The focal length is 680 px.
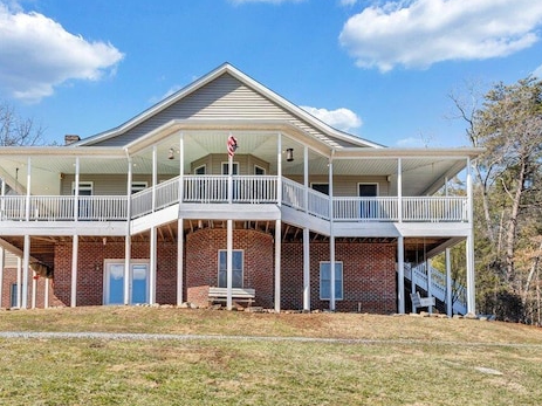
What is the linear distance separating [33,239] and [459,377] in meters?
15.9

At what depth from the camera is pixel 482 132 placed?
35343 millimetres

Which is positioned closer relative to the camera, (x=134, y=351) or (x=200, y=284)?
(x=134, y=351)

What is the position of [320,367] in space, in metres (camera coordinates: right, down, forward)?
(0.85, 2.86, 11.79)

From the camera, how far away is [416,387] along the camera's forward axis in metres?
10.8

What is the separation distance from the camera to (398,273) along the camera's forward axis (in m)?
22.5

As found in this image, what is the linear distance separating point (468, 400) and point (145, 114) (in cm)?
1650

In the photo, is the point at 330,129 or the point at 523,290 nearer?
the point at 330,129

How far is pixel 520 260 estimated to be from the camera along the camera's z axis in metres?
31.3

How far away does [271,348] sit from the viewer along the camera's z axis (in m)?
13.4

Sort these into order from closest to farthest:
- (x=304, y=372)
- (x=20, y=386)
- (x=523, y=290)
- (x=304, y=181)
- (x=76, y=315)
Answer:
(x=20, y=386) < (x=304, y=372) < (x=76, y=315) < (x=304, y=181) < (x=523, y=290)

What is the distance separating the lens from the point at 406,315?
20603 millimetres

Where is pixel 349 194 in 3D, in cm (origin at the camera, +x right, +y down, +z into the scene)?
(285, -30, 2492)

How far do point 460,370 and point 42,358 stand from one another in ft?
24.4

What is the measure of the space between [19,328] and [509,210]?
27297mm

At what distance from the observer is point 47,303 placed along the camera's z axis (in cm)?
2440

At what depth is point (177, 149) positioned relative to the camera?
21.7 metres

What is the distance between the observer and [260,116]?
79.5 feet

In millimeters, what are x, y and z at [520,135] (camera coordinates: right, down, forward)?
(12146, -3312, 33782)

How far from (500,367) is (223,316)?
7.17m

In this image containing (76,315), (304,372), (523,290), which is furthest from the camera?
(523,290)

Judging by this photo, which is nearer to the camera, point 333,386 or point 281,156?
point 333,386

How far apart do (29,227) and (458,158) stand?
14054 mm
